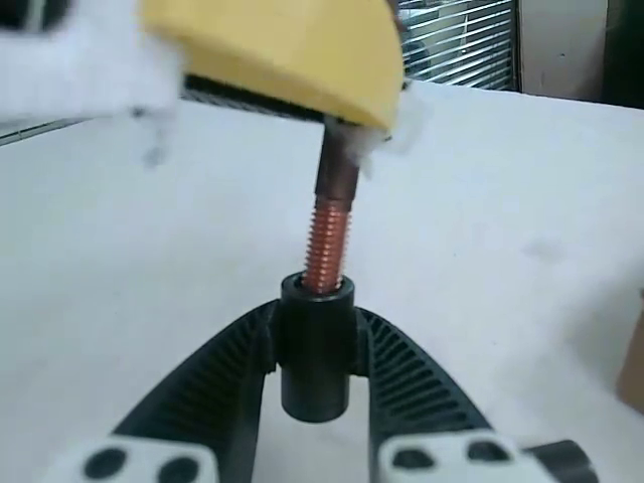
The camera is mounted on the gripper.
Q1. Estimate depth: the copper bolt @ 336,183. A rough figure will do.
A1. Looks like 0.11 m.

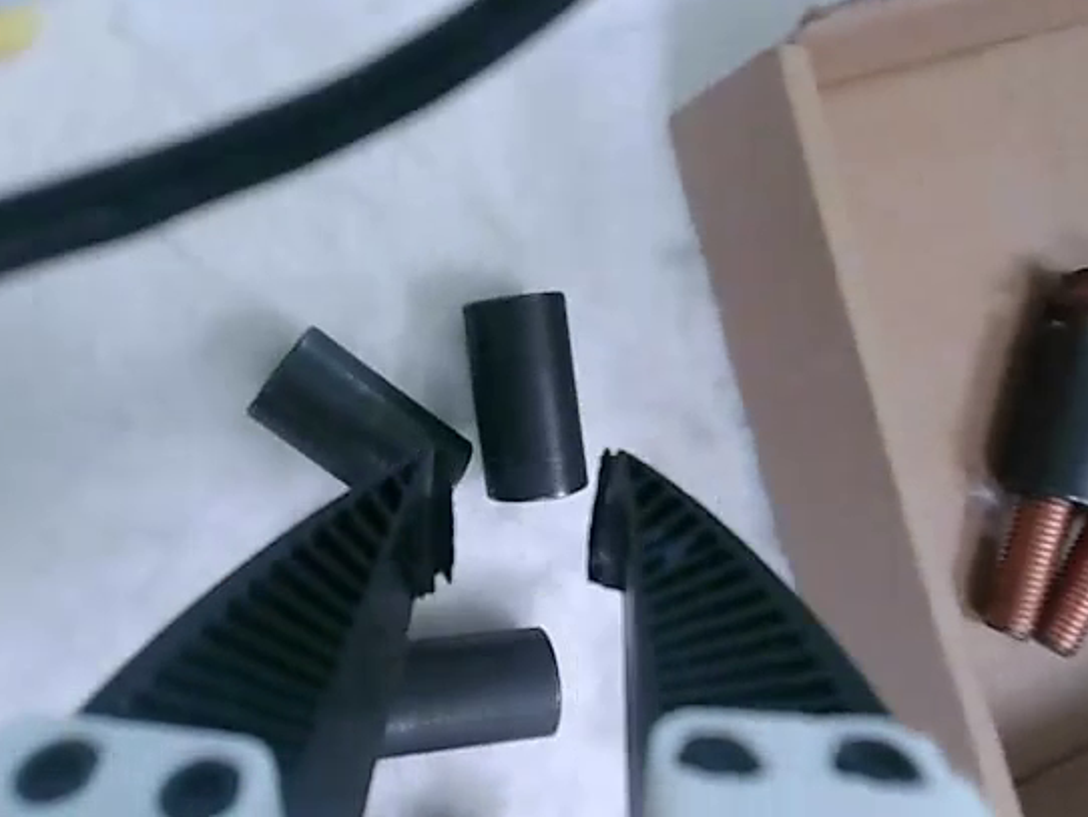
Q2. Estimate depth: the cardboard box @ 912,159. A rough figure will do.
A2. Looks like 0.18 m.

